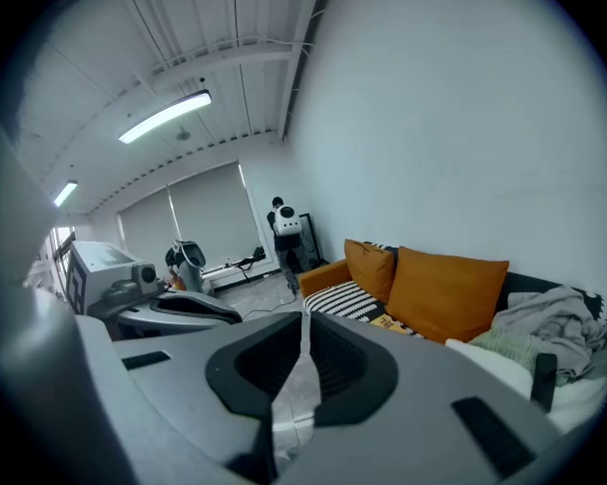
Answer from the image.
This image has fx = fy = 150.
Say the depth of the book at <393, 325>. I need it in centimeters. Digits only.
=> 62.3
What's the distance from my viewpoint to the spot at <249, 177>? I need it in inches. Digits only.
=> 104.3
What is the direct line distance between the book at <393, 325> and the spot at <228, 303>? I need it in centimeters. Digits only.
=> 227.8
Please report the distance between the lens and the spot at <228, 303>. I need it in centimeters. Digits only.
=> 213.9
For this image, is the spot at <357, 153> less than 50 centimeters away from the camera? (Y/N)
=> N.
